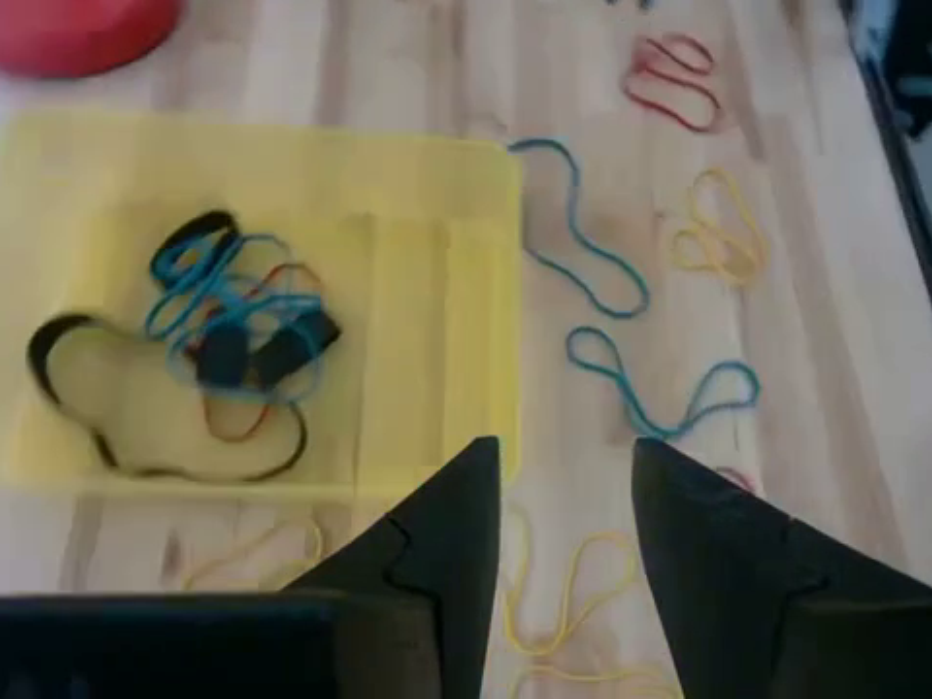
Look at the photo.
The move that takes the tool tip to the translucent yellow bin @ (393, 206), in its own frame, is three inches to the left, zero inches up and eleven inches forward.
